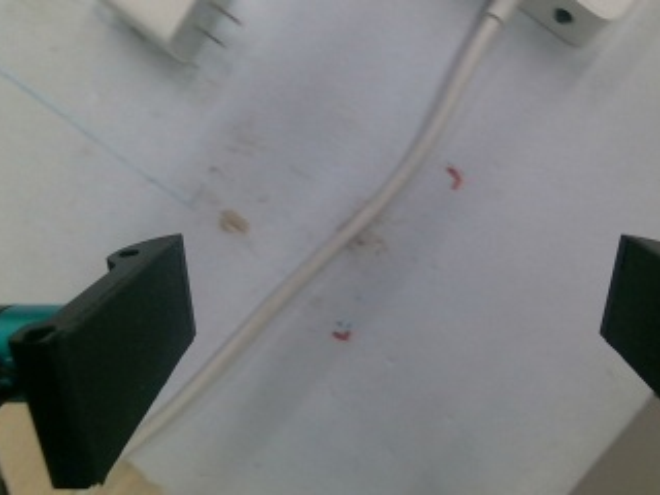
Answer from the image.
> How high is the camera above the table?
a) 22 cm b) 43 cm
a
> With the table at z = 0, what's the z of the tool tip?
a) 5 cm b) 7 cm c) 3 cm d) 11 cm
d
